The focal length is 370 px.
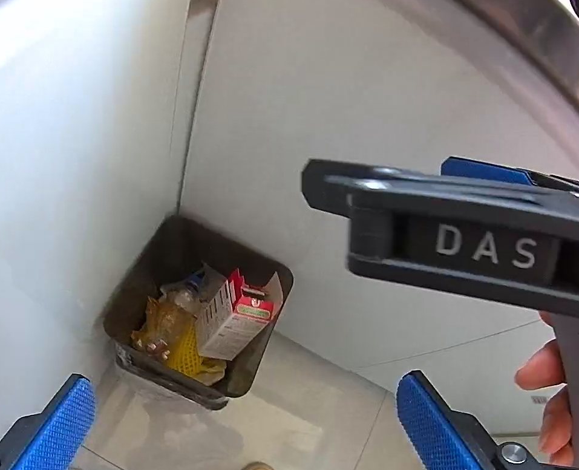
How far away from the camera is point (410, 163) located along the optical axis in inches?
11.48

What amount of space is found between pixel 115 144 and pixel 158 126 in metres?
0.066

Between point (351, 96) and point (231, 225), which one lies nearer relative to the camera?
point (351, 96)

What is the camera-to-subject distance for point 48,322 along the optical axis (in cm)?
26.0

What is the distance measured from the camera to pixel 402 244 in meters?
0.070

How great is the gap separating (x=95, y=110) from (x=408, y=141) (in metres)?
0.222

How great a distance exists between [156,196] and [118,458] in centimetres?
57.4

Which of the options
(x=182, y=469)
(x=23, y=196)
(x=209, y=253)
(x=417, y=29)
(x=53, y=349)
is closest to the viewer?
(x=23, y=196)

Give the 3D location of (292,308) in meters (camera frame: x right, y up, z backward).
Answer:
(0.006, -0.125, -0.627)

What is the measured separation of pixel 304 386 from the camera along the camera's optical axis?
0.802 m

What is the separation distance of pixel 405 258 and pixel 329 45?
0.216 meters

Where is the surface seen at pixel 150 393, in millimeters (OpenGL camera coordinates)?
(-276, -316, -661)

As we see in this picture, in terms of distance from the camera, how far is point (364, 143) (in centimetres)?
29.7

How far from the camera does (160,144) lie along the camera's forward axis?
0.321 meters

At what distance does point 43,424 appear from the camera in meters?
0.068

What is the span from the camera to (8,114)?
0.371 feet

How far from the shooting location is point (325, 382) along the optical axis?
2.701 feet

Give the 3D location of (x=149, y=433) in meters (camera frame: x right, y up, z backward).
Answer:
(-0.283, -0.406, -0.648)

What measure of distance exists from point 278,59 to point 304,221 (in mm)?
199

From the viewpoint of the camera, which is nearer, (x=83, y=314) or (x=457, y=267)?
(x=457, y=267)

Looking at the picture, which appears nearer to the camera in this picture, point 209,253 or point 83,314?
point 83,314

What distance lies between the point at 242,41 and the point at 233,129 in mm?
101

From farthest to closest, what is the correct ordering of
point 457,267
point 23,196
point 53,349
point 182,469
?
point 182,469 → point 53,349 → point 23,196 → point 457,267
